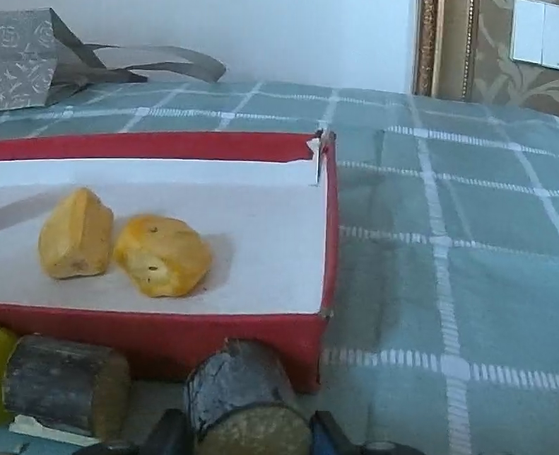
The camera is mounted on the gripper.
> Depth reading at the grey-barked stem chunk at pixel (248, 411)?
The grey-barked stem chunk at pixel (248, 411) sits about 12.1 cm away.
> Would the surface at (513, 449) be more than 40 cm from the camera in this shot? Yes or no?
No
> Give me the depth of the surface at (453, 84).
I'd estimate 68.0 cm.
